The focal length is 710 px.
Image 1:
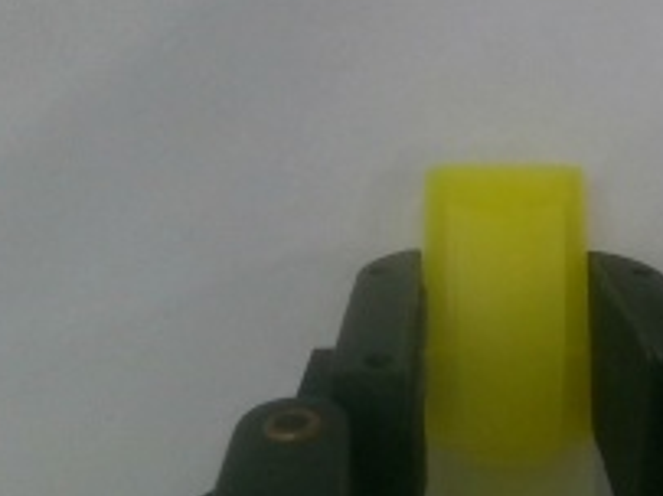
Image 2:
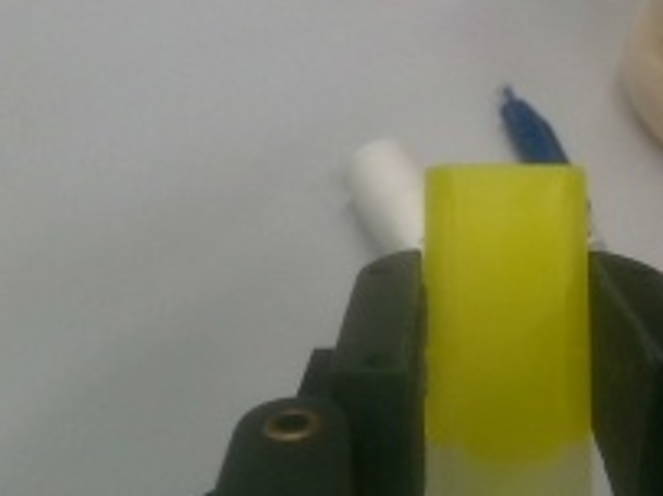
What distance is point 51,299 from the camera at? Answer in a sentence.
The distance between the lens and point 51,299 is 219 millimeters.
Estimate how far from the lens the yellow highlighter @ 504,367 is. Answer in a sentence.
The depth at the yellow highlighter @ 504,367 is 81 millimeters.
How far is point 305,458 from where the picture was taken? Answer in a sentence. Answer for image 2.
Measured from the camera, point 305,458 is 63 millimeters away.
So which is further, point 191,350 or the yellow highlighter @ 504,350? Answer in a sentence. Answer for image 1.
Depth comparison of point 191,350 and the yellow highlighter @ 504,350: the farther is point 191,350.
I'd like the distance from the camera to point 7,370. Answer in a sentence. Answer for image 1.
The range from the camera to point 7,370 is 122 millimeters.
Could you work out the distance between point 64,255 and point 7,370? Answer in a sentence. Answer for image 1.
A straight line from point 64,255 to point 7,370 would be 20 millimeters long.
